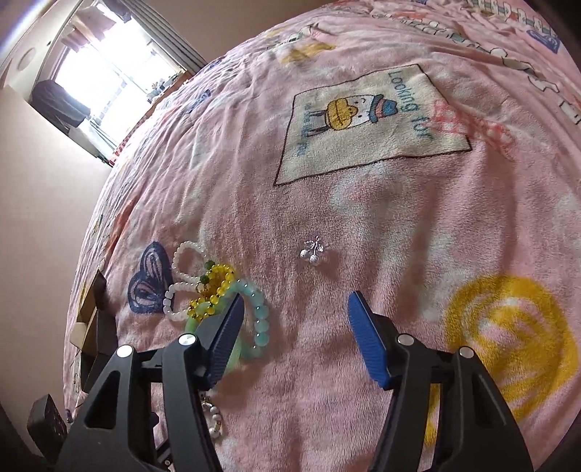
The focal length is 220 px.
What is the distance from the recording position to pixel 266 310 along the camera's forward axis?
6.69 inches

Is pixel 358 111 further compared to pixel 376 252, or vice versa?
pixel 358 111

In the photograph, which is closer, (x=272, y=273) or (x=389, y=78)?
(x=272, y=273)

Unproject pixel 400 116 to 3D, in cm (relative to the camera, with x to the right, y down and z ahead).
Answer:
(10.4, -11.9, 17.3)

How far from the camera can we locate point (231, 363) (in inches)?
6.33

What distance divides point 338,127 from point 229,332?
208 mm

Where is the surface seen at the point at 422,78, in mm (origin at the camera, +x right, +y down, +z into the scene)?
(153, -191, 179)

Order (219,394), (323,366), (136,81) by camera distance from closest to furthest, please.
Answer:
(323,366) → (219,394) → (136,81)

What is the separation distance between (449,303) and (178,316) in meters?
0.25

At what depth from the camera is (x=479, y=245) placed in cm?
10.6

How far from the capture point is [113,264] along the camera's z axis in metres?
0.35

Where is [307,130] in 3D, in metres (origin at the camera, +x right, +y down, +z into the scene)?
(0.016, -0.119, 0.224)

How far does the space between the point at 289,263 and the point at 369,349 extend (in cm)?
9.8

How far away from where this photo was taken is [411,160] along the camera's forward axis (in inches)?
5.91

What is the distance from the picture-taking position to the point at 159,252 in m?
0.27

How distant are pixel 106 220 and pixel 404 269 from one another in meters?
0.76

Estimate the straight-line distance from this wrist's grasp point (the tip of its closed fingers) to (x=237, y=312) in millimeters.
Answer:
37

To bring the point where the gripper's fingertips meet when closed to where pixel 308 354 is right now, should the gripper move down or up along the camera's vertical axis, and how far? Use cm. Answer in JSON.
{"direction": "down", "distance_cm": 4.3}

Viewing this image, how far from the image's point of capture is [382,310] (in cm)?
12.4

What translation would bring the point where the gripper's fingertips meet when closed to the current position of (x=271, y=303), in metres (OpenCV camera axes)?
(-0.018, 0.013, 0.041)

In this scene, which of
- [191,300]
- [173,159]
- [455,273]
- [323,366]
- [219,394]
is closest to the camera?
[455,273]

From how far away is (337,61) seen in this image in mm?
278

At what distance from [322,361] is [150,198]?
1.341 ft

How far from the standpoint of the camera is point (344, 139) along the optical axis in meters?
0.19

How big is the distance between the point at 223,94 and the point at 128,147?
2.840 ft

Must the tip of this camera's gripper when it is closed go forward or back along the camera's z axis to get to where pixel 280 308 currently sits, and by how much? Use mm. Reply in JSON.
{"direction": "forward", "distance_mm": 35}
